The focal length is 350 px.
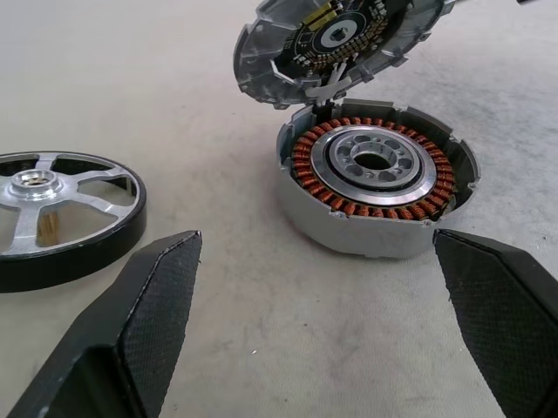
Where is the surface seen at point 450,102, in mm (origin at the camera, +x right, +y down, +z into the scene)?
(109, -70, 216)

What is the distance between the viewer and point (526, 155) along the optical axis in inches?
7.16

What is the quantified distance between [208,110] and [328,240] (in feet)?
0.380

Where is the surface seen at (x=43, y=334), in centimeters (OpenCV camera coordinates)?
(-7.0, 3.7, 10.0)

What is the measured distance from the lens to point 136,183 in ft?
0.428

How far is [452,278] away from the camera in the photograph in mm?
88

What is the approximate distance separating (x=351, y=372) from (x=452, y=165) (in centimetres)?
9.8

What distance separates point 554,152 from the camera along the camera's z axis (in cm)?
18.5

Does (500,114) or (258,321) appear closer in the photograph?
(258,321)

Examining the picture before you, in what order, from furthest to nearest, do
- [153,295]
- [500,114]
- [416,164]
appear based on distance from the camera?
[500,114] > [416,164] > [153,295]

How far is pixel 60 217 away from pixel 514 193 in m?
0.198

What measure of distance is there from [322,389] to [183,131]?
0.462 ft

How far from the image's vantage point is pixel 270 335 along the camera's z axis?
0.105 metres

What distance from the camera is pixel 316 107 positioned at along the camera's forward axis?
0.495ft

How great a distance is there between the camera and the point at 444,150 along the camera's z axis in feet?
0.489

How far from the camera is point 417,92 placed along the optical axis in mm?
222

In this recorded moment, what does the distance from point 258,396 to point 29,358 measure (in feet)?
0.216

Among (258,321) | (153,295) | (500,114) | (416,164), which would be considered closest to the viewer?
(153,295)

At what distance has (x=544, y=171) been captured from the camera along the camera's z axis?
6.85 inches

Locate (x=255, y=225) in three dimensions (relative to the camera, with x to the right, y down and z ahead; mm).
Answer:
(-10, 5, 138)

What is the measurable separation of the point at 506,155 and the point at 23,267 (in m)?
0.215

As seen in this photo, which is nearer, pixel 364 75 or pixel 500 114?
pixel 364 75

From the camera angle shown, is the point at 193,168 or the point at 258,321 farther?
the point at 193,168
